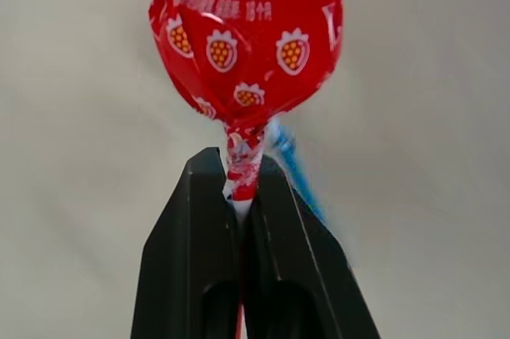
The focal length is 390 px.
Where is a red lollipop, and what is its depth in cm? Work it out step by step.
Pixel: (246, 11)
Endpoints: (179, 92), (342, 16)
Size in pixels = √((342 − 179)² + (92 − 16)²) = 180 px
True size ≈ 2.9 cm
Depth = focal length × true size / size in pixels = 390 × 2.9 / 180 = 6.3 cm
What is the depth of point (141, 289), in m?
0.058
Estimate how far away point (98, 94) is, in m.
0.120
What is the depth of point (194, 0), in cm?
6.2
